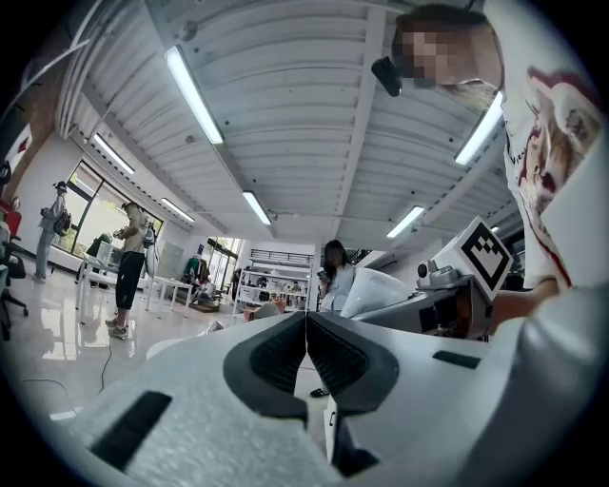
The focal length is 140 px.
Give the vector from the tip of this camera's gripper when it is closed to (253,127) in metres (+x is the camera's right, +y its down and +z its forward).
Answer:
(-0.684, -1.584, 1.452)

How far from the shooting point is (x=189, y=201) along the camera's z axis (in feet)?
10.54

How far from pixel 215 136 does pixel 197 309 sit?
4.50m

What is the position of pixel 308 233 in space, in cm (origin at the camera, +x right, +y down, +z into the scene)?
(13.9, -27.4, 447.2)

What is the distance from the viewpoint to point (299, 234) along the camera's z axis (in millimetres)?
4630

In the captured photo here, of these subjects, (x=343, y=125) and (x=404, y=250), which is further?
(x=404, y=250)

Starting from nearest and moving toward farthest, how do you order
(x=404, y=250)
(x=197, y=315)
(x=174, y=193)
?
(x=174, y=193) → (x=197, y=315) → (x=404, y=250)

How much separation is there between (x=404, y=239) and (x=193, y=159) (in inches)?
219.21

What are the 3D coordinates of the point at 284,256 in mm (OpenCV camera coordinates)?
(-694, 507, 5108)

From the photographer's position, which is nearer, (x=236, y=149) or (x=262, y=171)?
(x=236, y=149)

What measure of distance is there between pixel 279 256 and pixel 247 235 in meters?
1.34

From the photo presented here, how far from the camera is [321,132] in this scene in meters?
1.59

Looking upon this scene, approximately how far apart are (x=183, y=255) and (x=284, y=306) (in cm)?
487.2

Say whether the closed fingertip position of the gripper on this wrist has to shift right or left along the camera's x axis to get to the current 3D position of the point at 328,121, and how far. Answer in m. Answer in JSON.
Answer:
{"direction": "right", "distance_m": 0.288}

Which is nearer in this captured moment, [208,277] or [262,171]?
[262,171]

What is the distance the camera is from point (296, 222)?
3883mm

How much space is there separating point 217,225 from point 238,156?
320.8cm

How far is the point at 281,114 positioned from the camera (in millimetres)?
1395

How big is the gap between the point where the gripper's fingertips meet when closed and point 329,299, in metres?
1.39

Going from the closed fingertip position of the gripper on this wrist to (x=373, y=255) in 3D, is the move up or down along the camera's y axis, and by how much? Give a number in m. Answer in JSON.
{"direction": "down", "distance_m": 0.449}

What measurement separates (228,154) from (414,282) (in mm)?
6244

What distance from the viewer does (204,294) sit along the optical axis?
4.06 metres

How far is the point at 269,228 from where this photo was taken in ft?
13.86

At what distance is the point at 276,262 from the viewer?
420.2 cm

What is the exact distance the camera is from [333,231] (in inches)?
153.92

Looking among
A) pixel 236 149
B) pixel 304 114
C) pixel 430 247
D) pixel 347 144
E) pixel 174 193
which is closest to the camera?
pixel 304 114

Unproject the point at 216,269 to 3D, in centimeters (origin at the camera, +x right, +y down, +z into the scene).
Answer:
(-368.9, 115.5, 544.7)
